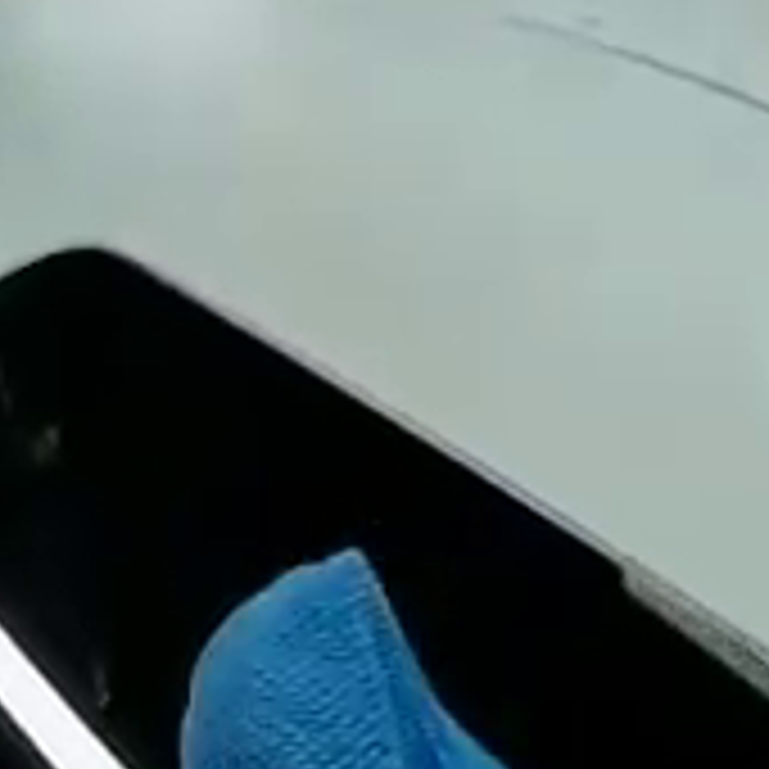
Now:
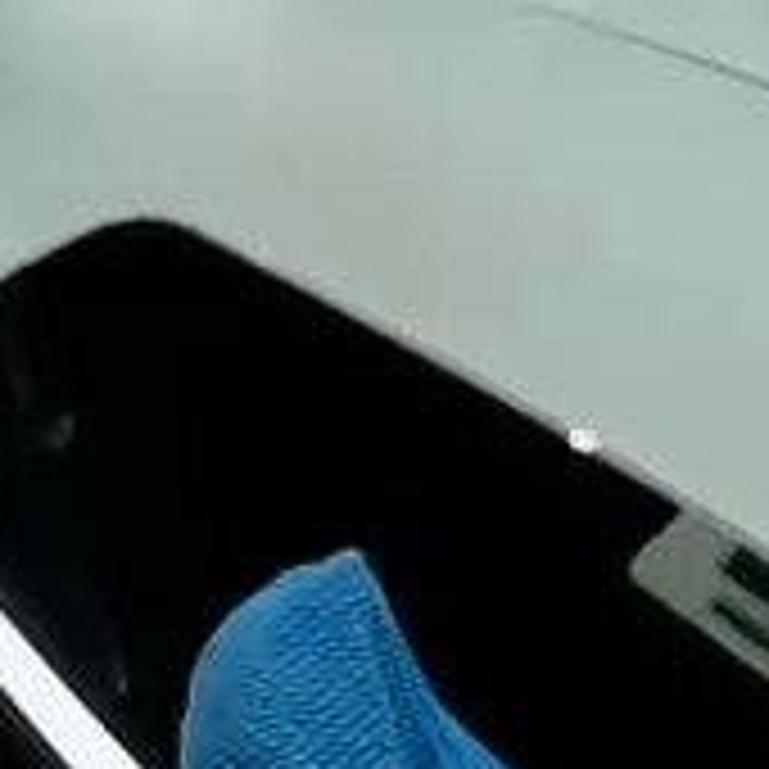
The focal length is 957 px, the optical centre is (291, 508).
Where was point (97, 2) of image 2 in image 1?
[77, 13]
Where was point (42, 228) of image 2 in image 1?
[3, 249]
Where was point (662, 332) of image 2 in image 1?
[632, 364]
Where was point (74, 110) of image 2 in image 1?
[46, 127]
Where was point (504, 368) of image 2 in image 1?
[464, 403]
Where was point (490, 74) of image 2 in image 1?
[469, 90]
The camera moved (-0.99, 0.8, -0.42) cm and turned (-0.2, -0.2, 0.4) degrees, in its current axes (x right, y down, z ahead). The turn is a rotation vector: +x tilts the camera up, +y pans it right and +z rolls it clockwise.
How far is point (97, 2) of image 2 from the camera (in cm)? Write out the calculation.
In image 1: (77, 13)
Lens distortion: too large to triangulate
Depth by eye: about 47.0 cm
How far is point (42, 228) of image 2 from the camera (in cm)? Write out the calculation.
In image 1: (3, 249)
Lens distortion: too large to triangulate
Depth by eye: about 28.4 cm
